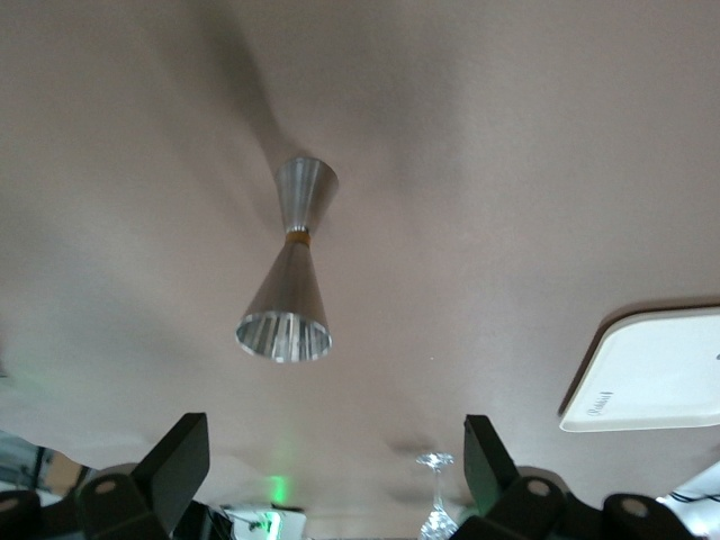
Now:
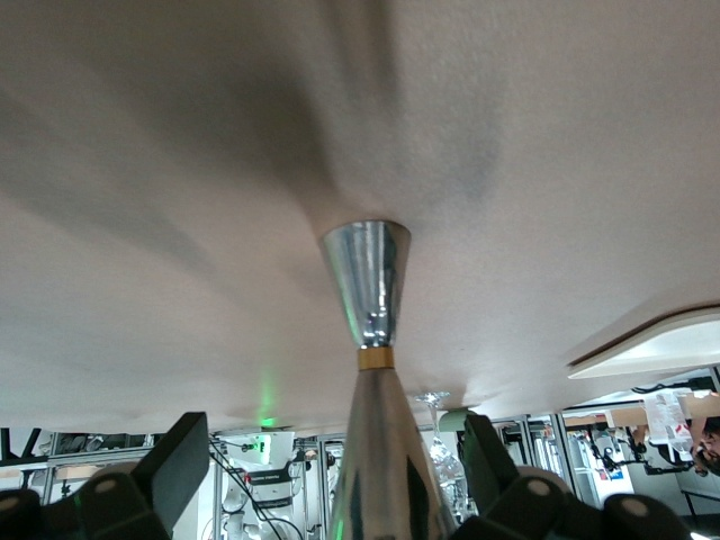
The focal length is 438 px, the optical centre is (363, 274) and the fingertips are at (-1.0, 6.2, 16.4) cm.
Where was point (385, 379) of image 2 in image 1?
[298, 250]
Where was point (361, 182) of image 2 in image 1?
[294, 123]
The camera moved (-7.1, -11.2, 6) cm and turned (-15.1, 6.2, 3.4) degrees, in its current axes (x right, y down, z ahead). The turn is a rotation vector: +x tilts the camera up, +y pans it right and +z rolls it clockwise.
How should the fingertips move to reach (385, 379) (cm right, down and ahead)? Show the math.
Same point in image 1: (298, 250)
Lens distortion: small
Corrected for the turn = (298, 250) rotated by (15.1, -6.2, -3.4) degrees = (239, 133)
Parallax in y = 133 − 379 = -246 px
Pixels from centre = 133 − 274 = -141 px
Depth = (focal length × move down − pixels from centre × move ahead) / parallax = (438 × (-11.2) − (-141) × 6) / (-246) = (-4905.6 − (-846)) / (-246) = -4059.6 / (-246) = 16.5 cm
Right of the camera = (x − centre x) × depth / focal length = (385 − 363) × 16.5 / 438 = 0.8 cm
Down from the camera = (y − centre y) × depth / focal length = (379 − 274) × 16.5 / 438 = 4.0 cm
From the fingertips = (right, down, depth) − fingertips = (0.8, 4.0, 16.5) − (-1.0, 6.2, 16.4) = (1.8, -2.2, 0.1) cm
Would closing now pinch that exact spot? no
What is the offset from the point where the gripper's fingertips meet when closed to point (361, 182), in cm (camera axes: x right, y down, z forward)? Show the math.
Same point in image 1: (294, 123)
Lens distortion: small
Corrected for the turn = (294, 123) rotated by (15.1, -6.2, -3.4) degrees = (216, -22)
Parallax in y = -22 − 182 = -204 px
Pixels from centre = -22 − 274 = -296 px
Depth = (focal length × move down − pixels from centre × move ahead) / parallax = (438 × (-11.2) − (-296) × 6) / (-204) = (-4905.6 − (-1776)) / (-204) = -3129.6 / (-204) = 15.3 cm
Right of the camera = (x − centre x) × depth / focal length = (361 − 363) × 15.3 / 438 = -0.1 cm
Down from the camera = (y − centre y) × depth / focal length = (182 − 274) × 15.3 / 438 = -3.2 cm
From the fingertips = (right, down, depth) − fingertips = (-0.1, -3.2, 15.3) − (-1.0, 6.2, 16.4) = (0.9, -9.4, -1.1) cm
Would closing now pinch that exact spot? no
